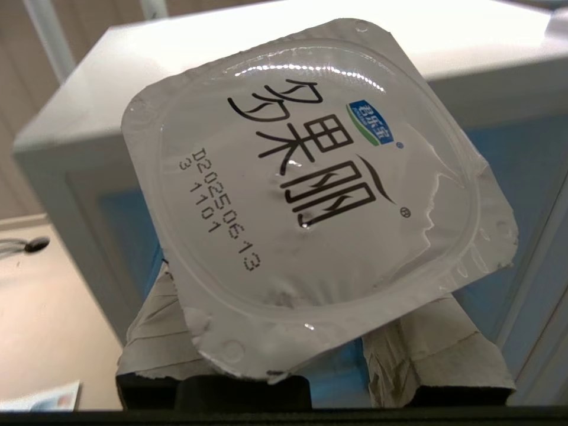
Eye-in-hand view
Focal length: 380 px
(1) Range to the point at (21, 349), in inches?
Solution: 25.0 inches
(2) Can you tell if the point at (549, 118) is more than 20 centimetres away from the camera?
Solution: yep
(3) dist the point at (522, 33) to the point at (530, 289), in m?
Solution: 0.194 metres
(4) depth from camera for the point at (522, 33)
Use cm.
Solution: 26.7 centimetres
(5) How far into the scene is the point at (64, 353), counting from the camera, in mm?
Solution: 624 millimetres
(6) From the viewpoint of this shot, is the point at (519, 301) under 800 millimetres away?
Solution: yep
